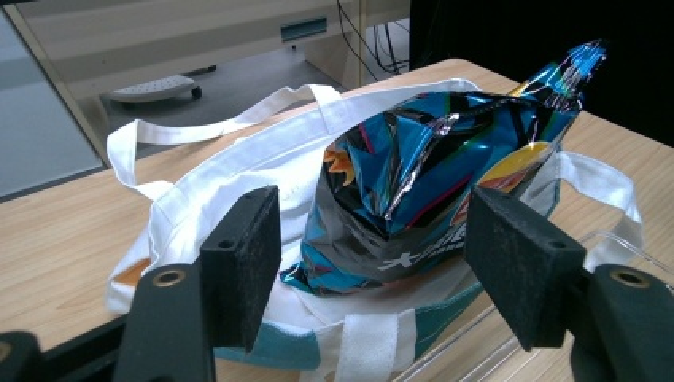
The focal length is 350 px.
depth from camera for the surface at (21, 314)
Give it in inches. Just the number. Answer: 11
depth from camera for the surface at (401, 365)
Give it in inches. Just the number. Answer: 7
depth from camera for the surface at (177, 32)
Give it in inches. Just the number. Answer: 48
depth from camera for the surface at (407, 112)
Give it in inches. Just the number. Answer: 6
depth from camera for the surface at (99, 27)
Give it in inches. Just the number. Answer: 43
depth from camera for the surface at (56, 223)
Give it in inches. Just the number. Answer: 14
